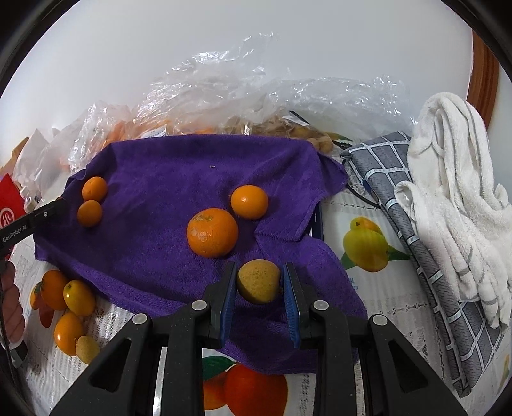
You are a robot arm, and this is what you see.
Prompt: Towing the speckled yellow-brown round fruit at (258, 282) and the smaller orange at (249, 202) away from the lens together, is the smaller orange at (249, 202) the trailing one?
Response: no

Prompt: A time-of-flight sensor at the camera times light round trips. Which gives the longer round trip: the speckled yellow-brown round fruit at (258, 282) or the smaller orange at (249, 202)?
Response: the smaller orange

